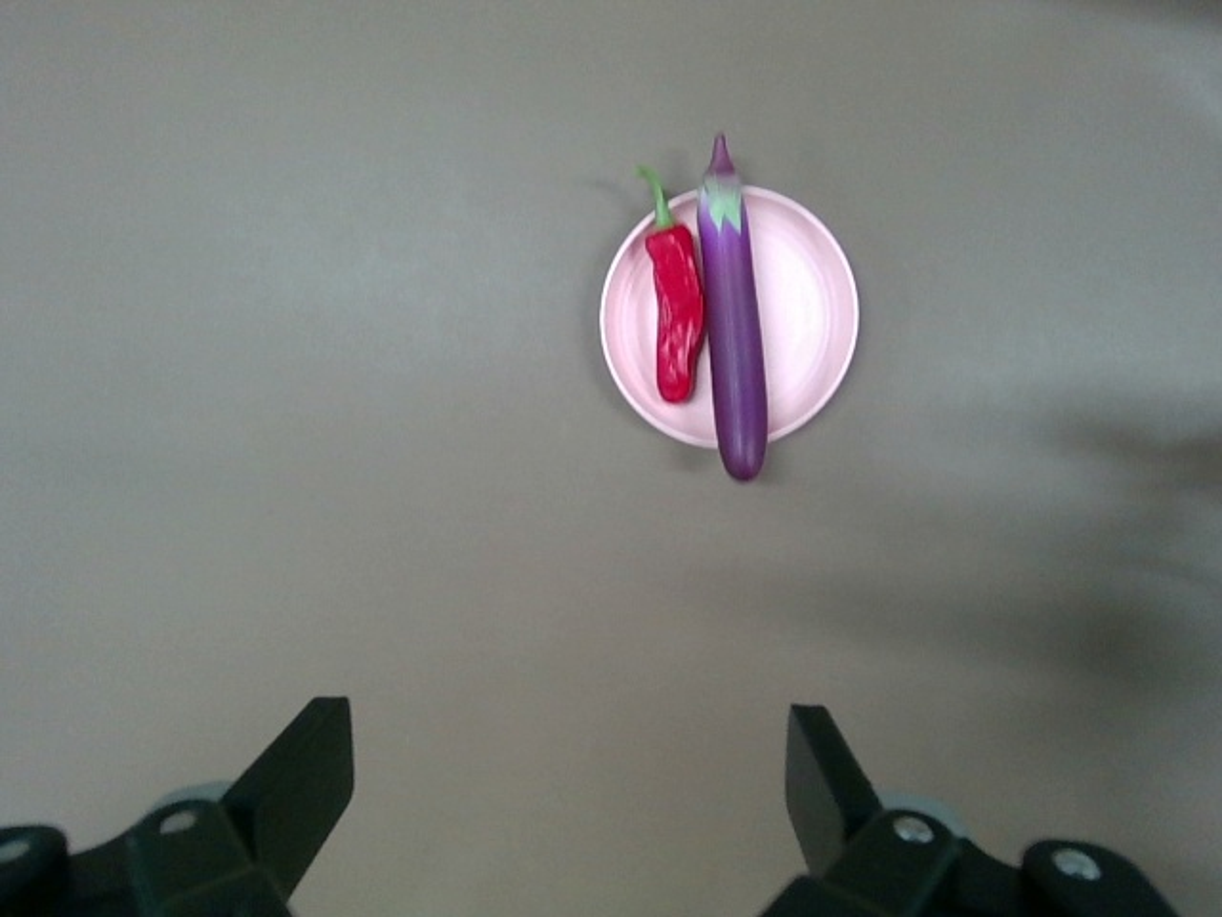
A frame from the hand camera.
Q1. Does the eggplant at pixel (x=732, y=306) measure under 0.017 m across?
[1] Yes [2] No
A1. 2

Q2. If we moved the plate at pixel (x=804, y=276) instead of the camera, which way sideways would it need to go to be horizontally centred in the photo?
[1] left [2] right
A2. 1

